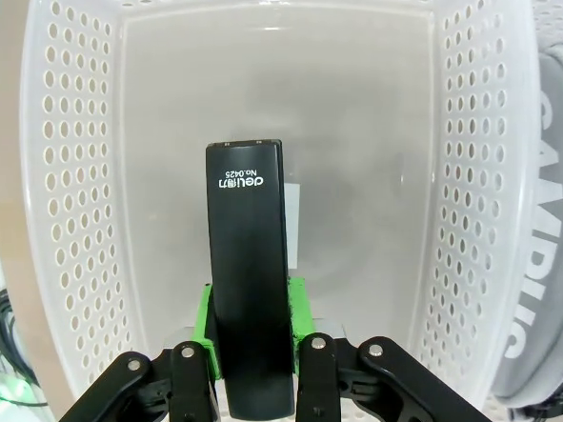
### Could you estimate how much farther the spot at pixel (439, 368) is from the camera than the stapler at (248, 270)? In cm, please. Reply in plain English.
Seen from the camera, the spot at pixel (439, 368) lies further off than the stapler at (248, 270) by about 4.7 centimeters.

### Could you work out the distance between the spot at pixel (529, 228) and the stapler at (248, 270)? In cm, please. Reply in plain English.
Straight-line distance, the spot at pixel (529, 228) to the stapler at (248, 270): 11.4 centimeters.

### Tell me how far into the scene the spot at pixel (532, 75) sits, measured from the camera. In cm, please. Reply in plain English.
The spot at pixel (532, 75) has a depth from the camera of 10.4 centimeters.

### Of the spot at pixel (130, 34) and the spot at pixel (529, 228), which lies nearer to the camera? Reply in plain English.
Looking at the spot at pixel (130, 34) and the spot at pixel (529, 228), the camera sits closer to the spot at pixel (529, 228).

### Check whether the distance from the camera to the spot at pixel (169, 50) is below 41 centimeters. Write 1 for yes and 0 for no.
1

### Estimate the true distance between the spot at pixel (130, 34) and the spot at pixel (169, 50). In cm, please. Reply in plain English.
Taking depth into account, the spot at pixel (130, 34) and the spot at pixel (169, 50) are 2.8 centimeters apart.

### Are the camera and the spot at pixel (252, 316) separated by more than 26 centimeters? Write 1 for yes and 0 for no.
0

### What's the camera depth reading for the spot at pixel (561, 316)? In cm, please. Reply in plain English.
Looking through the camera, the spot at pixel (561, 316) is about 12.0 centimeters away.

